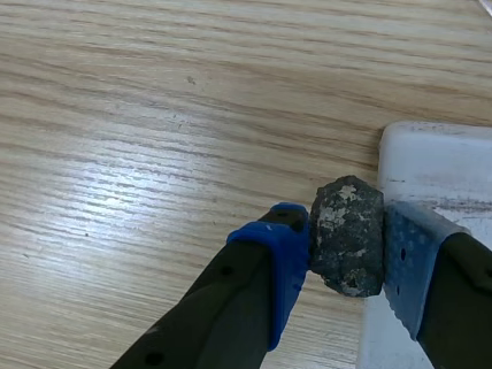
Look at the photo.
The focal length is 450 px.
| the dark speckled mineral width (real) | 0.8 inches |
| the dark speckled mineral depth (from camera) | 5.1 inches |
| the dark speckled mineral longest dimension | 1.4 inches |
